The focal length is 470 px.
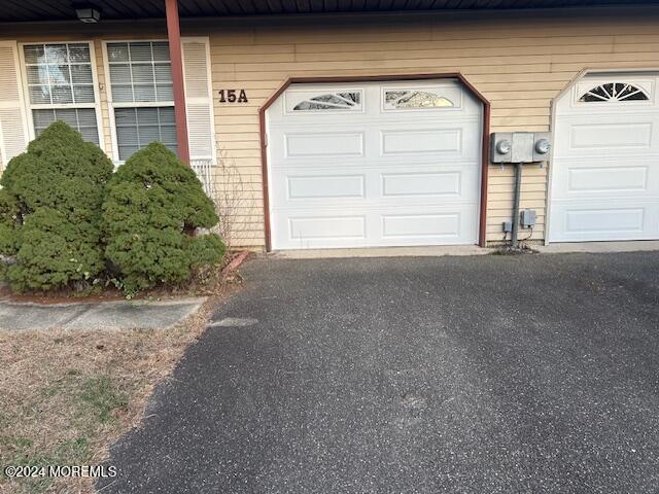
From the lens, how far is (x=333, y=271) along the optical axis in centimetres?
525

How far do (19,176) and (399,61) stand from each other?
4325mm

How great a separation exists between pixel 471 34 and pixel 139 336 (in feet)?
16.6

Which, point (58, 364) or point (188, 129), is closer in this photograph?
point (58, 364)

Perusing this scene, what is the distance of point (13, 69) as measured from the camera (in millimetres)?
5969

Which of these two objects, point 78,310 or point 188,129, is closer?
point 78,310

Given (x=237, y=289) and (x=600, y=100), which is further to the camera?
(x=600, y=100)

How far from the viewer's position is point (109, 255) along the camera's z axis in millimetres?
4062

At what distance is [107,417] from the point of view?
240cm

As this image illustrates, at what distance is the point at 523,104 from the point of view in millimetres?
5895

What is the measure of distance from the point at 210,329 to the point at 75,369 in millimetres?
963

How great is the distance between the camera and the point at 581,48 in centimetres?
576

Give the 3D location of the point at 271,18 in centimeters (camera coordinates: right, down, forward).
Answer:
(-70, -277, 571)

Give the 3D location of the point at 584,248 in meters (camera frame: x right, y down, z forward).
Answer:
(3.25, 0.02, 6.03)

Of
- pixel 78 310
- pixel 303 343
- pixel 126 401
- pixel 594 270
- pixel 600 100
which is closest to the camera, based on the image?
pixel 126 401

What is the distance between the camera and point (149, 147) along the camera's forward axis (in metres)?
4.33

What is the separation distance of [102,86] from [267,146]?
2202mm

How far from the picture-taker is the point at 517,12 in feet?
18.6

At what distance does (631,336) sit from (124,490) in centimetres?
330

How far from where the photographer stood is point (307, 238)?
6.34 m

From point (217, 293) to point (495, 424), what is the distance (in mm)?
2864

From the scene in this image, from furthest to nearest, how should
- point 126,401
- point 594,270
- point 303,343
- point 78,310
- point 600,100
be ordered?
point 600,100, point 594,270, point 78,310, point 303,343, point 126,401

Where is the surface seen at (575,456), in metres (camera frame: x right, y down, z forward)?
(1.07, 0.91, 2.05)
